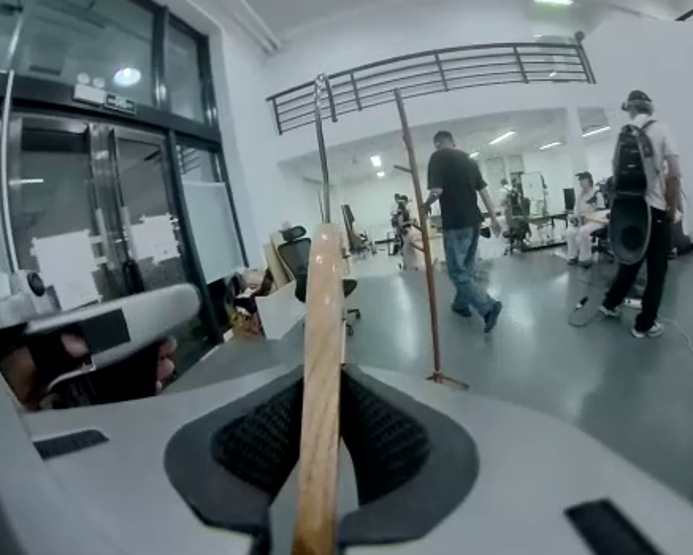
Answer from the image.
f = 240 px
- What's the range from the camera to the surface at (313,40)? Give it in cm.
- 341.9 cm
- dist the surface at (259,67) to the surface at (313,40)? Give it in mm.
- 1248 mm
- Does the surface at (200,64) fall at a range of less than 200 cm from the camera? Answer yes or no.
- no
